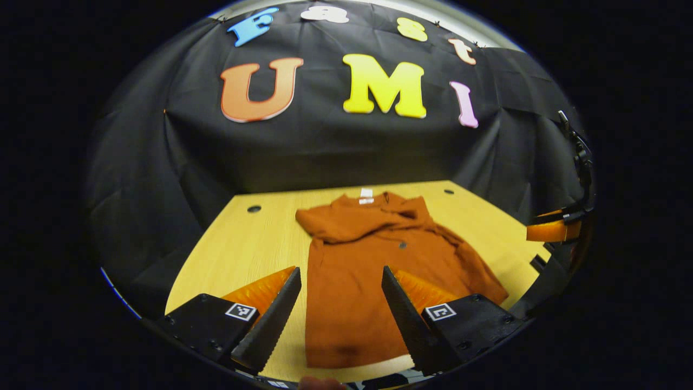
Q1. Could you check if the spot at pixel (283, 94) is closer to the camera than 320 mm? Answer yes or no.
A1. no

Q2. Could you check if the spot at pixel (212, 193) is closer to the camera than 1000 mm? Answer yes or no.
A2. yes

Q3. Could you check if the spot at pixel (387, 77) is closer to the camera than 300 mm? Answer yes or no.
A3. no

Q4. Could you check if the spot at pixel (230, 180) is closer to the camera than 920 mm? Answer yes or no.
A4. yes

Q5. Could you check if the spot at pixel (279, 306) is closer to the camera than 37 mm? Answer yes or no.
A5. no

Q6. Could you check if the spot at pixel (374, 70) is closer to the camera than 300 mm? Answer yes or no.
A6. no

